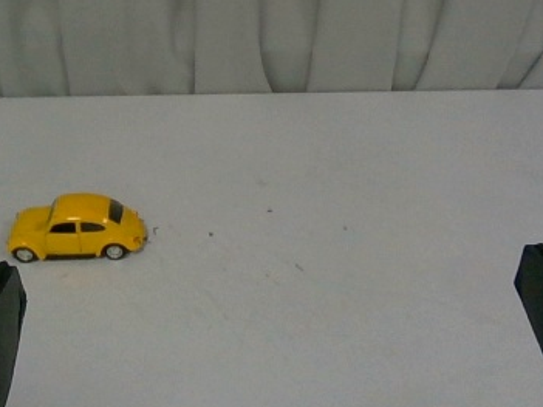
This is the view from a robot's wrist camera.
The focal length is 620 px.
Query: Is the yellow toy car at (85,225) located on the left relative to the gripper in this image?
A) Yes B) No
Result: A
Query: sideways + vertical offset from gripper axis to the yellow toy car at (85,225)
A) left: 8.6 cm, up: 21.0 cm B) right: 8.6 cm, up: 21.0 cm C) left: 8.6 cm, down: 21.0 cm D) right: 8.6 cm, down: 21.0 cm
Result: C
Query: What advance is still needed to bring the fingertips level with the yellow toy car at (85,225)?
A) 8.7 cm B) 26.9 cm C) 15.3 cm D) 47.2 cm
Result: B
